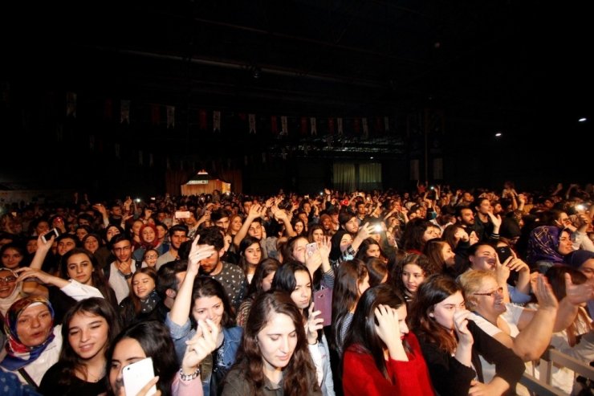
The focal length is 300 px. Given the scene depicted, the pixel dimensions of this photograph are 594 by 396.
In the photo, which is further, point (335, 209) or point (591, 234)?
point (335, 209)

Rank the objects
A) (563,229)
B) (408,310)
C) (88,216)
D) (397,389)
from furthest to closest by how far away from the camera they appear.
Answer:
1. (88,216)
2. (563,229)
3. (408,310)
4. (397,389)

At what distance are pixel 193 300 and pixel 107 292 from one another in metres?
1.65

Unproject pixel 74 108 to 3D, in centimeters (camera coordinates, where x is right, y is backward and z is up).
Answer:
(-537, -719, 217)

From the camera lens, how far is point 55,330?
216cm

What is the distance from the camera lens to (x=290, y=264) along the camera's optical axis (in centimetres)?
248

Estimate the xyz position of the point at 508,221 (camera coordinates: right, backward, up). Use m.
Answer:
(3.98, -5.61, -0.44)

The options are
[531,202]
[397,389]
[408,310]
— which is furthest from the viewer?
[531,202]

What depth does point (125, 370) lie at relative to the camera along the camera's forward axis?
1134 millimetres

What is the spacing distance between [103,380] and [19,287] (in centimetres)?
178

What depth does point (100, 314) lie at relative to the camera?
6.33 ft

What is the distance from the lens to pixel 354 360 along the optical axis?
1.69 metres

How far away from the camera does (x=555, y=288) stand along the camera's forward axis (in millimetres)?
2479

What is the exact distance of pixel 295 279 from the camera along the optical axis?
2.39 metres

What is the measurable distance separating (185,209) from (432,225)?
628cm

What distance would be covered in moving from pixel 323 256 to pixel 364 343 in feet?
4.42

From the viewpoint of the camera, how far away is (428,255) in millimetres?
3697

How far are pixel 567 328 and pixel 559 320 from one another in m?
0.18

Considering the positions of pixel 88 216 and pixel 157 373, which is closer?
pixel 157 373

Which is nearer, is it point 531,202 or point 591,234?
point 591,234

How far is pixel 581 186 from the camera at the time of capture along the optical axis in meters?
13.6

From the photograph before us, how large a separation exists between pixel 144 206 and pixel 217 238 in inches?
411

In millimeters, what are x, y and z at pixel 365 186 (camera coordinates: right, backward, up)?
(6159, -26781, 1009)
